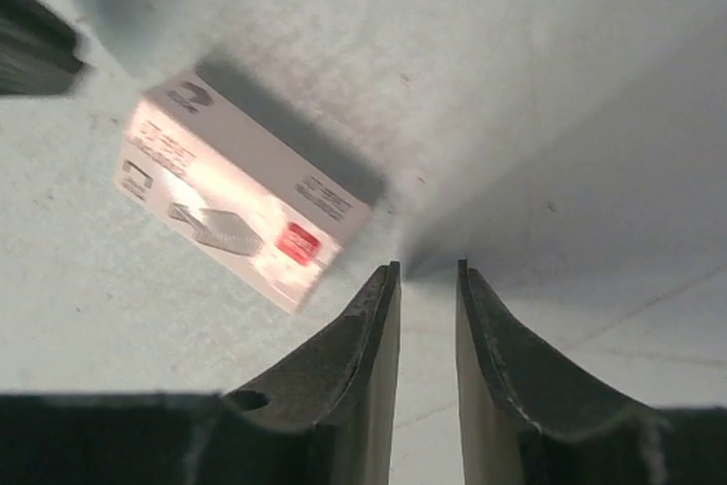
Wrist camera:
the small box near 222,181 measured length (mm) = 53
